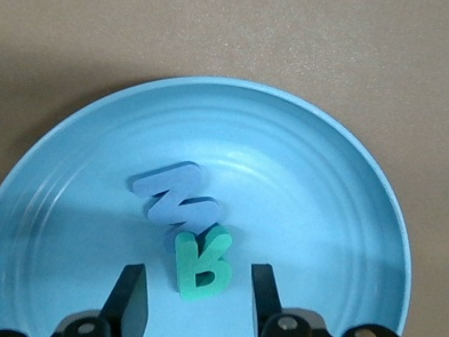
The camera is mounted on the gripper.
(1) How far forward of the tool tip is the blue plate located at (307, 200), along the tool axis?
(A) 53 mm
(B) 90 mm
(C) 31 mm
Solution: A
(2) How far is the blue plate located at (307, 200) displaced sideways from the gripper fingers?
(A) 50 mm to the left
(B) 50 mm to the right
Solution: B
